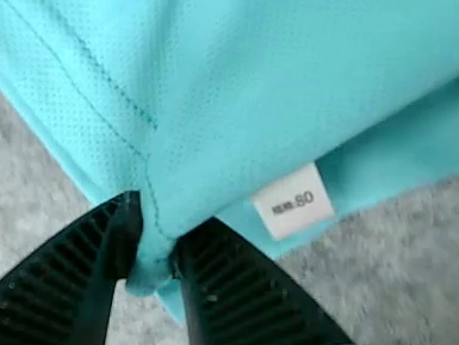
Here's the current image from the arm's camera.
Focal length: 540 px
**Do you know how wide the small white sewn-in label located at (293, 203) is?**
Just about 1.6 cm.

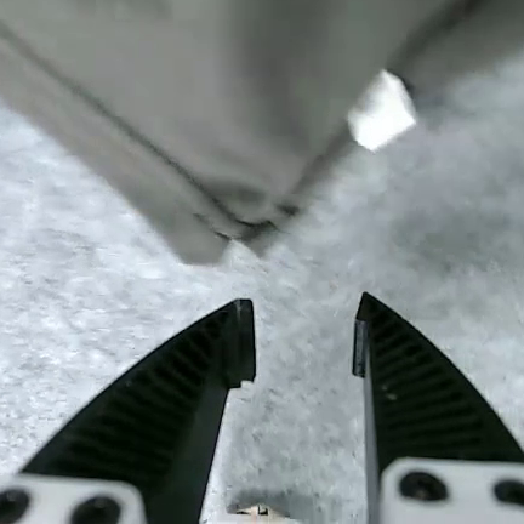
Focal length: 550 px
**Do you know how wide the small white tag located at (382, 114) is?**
Just about 1.6 cm.

